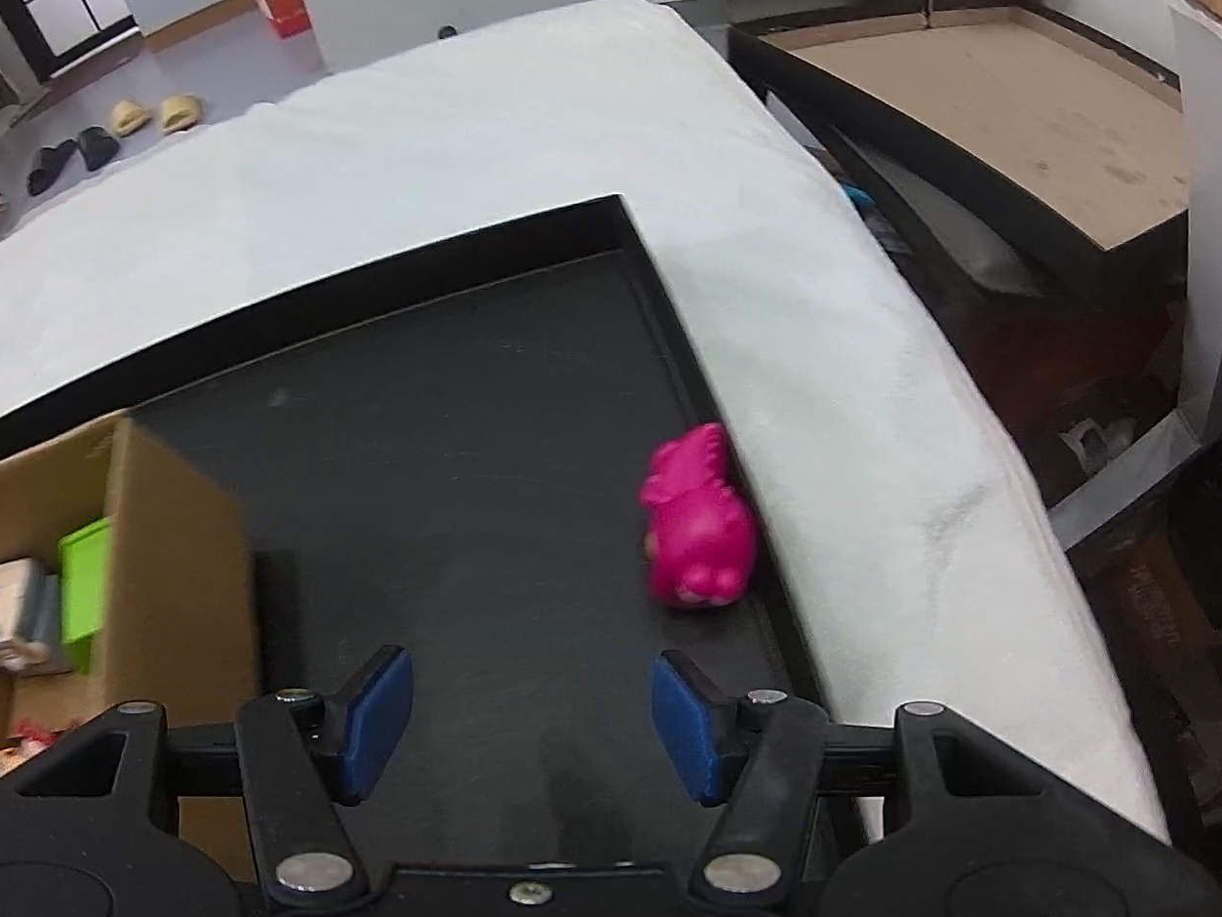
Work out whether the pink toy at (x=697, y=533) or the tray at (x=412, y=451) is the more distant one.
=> Comparing the tray at (x=412, y=451) and the pink toy at (x=697, y=533), the more distant object is the tray.
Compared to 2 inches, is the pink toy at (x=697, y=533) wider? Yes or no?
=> No.
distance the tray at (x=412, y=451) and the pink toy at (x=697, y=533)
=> The tray at (x=412, y=451) and the pink toy at (x=697, y=533) are 133 millimetres apart.
